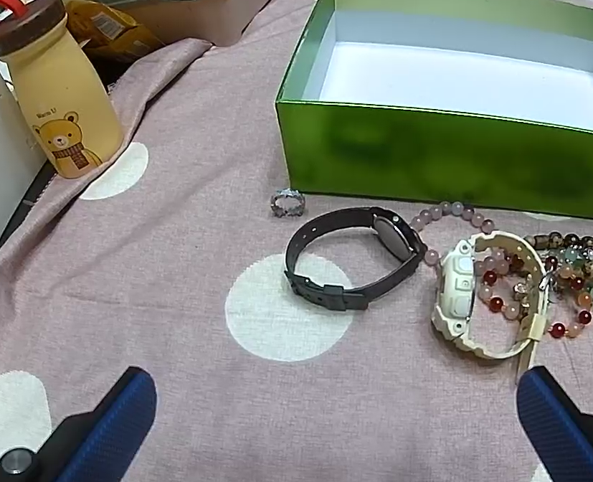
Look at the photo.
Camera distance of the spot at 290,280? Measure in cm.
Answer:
approximately 23.6 centimetres
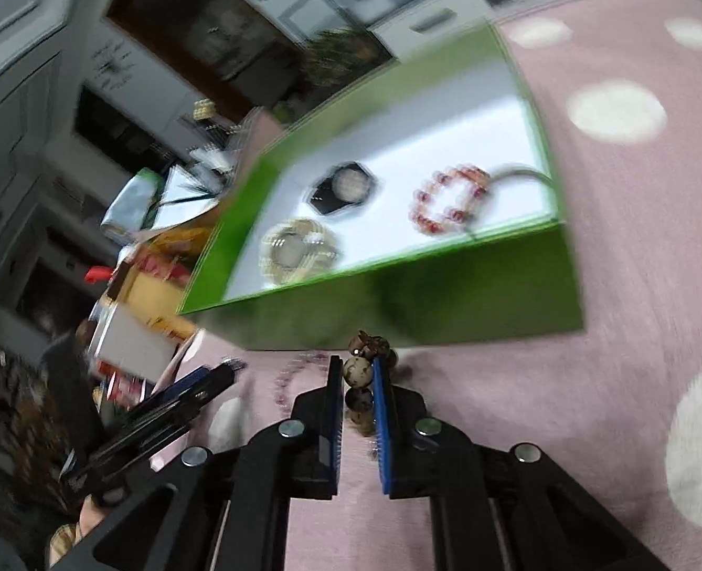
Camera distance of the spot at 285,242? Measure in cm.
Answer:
approximately 27.1 centimetres
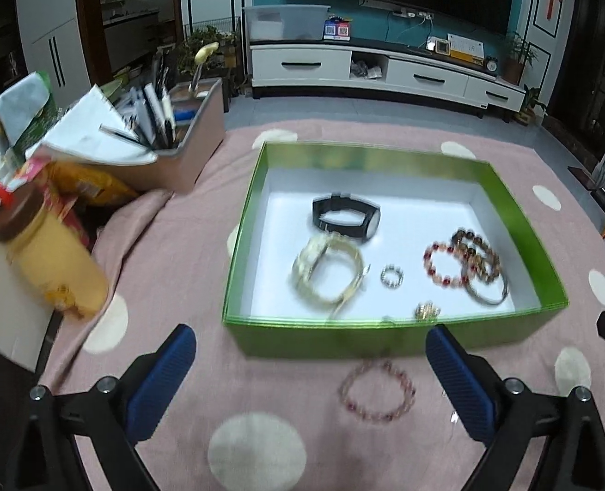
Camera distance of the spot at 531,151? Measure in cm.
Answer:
approximately 48.1 centimetres
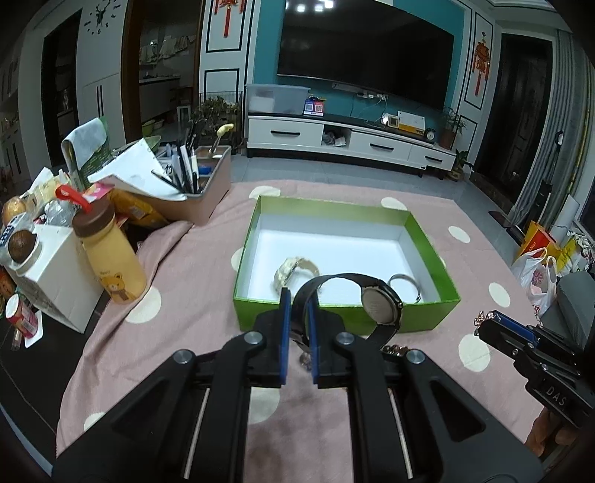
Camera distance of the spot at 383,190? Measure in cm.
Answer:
approximately 58.9 centimetres
